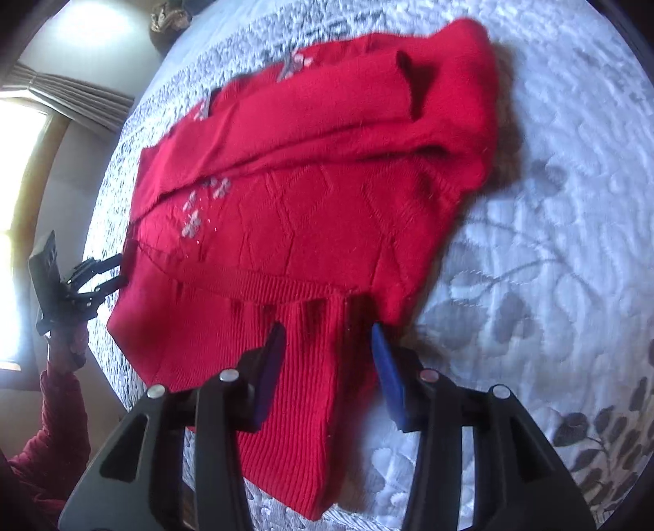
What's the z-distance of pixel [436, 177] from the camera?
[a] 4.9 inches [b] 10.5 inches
a

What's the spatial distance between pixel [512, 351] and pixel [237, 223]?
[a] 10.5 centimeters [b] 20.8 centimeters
b

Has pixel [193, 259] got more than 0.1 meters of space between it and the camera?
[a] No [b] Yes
b

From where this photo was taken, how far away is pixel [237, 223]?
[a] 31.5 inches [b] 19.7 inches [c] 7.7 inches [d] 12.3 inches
c

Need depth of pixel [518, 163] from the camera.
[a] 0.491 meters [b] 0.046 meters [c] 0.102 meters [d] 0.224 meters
c

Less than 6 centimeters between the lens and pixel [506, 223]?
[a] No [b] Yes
a

